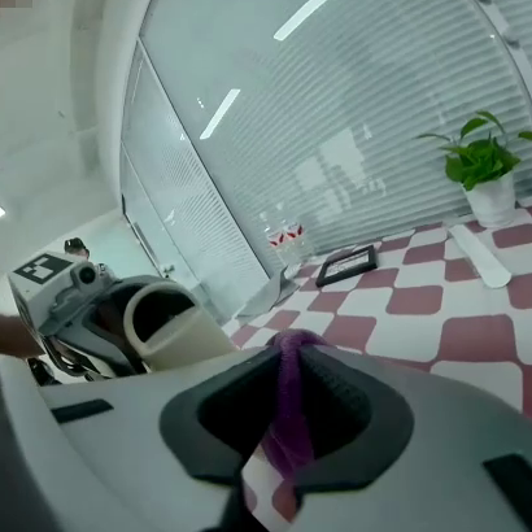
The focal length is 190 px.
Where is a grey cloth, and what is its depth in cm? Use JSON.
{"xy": [279, 287], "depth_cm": 56.3}
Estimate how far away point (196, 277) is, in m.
1.755
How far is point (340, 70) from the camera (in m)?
0.398
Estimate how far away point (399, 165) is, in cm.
45.1
